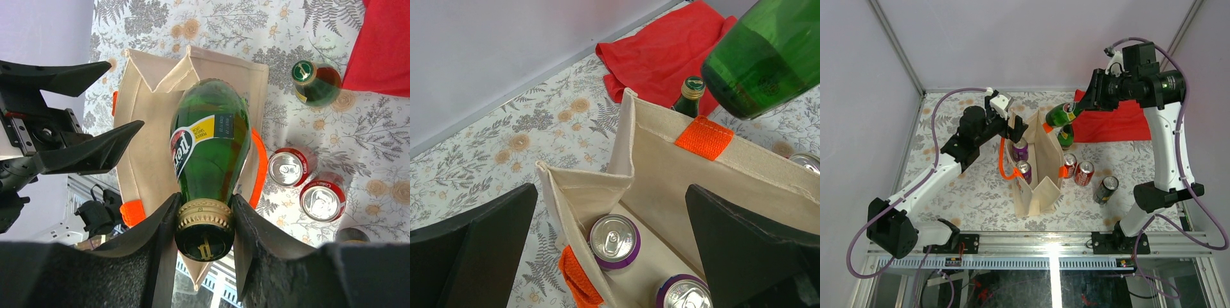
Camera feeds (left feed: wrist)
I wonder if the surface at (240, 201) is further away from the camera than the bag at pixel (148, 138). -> no
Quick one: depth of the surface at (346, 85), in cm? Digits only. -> 42.1
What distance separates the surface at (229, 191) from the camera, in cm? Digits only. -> 13.8
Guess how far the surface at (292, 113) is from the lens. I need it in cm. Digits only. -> 48.6
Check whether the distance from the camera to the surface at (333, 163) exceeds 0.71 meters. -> no
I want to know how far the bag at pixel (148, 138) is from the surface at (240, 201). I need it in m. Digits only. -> 0.355
